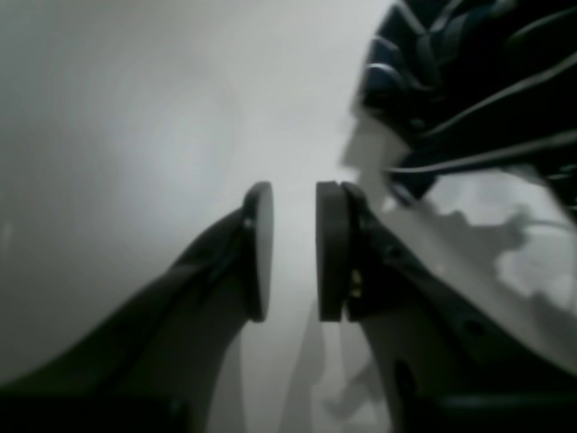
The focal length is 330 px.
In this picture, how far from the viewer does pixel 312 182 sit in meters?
0.233

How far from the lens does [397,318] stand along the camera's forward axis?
0.075 metres

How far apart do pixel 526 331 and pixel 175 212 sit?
0.845 feet

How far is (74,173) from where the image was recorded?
0.735 ft

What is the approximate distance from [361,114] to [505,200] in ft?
0.420

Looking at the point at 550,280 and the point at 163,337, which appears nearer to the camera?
the point at 163,337

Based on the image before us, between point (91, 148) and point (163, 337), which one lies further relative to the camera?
point (91, 148)

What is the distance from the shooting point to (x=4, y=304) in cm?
20.4

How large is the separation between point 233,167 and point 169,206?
1.99 inches

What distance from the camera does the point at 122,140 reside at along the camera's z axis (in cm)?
23.1

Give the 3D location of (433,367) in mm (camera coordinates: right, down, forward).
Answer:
(28, 29, 61)

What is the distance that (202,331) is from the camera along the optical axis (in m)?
0.077

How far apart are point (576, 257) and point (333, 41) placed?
0.818ft

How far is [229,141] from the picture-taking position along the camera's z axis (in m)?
0.236

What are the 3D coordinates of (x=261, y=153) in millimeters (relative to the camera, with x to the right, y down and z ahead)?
(-19, -45, 236)

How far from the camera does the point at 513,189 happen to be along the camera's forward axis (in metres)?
0.244

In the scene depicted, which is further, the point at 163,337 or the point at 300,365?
the point at 300,365

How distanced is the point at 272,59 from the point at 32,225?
0.660ft

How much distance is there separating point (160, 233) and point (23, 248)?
0.277 ft

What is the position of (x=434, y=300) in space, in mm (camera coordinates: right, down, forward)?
(29, 17, 63)

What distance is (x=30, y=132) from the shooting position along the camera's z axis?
226 mm
